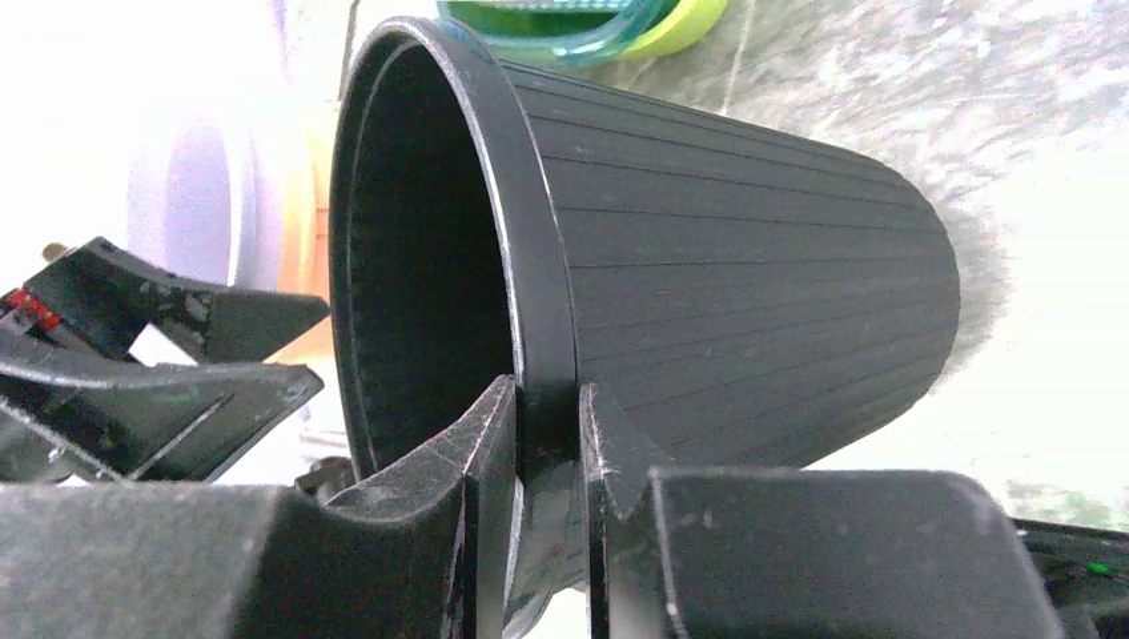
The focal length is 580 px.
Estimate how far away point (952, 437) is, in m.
0.358
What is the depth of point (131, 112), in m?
0.725
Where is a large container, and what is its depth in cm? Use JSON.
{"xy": [590, 233], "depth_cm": 16.5}
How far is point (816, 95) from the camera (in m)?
0.398
